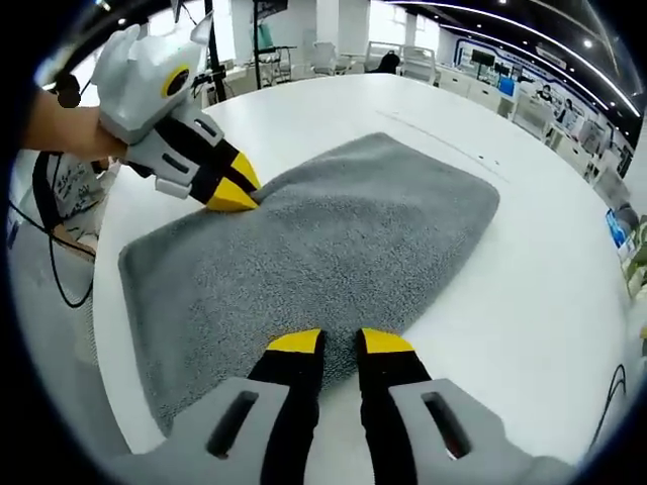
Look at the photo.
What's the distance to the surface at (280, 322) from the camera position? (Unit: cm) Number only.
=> 12.2
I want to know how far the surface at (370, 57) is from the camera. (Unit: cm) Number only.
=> 211.4
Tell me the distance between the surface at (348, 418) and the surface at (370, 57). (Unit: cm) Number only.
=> 330.6
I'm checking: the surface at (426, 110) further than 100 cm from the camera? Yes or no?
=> No
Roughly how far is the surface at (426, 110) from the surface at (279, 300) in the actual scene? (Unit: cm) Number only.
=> 52.1
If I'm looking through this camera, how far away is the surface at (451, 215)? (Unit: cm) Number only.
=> 16.6
